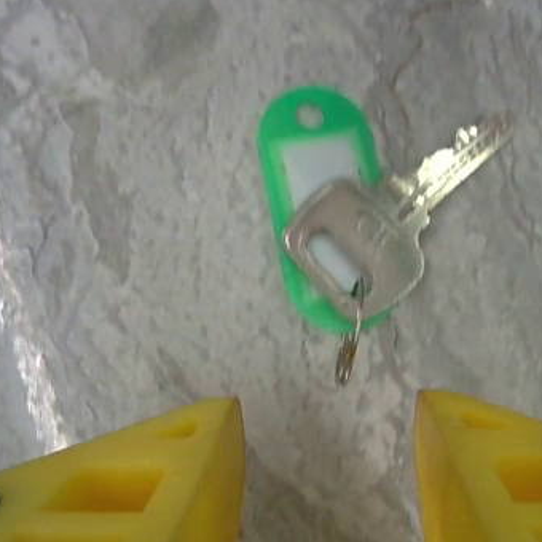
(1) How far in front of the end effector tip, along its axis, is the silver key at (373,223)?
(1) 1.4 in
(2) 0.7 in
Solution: 1
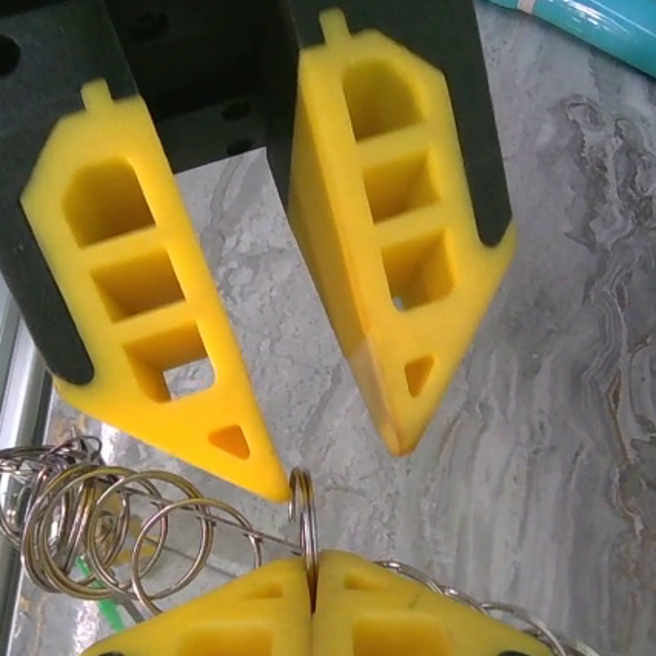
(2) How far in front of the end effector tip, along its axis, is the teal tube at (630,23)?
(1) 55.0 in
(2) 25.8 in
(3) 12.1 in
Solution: 3
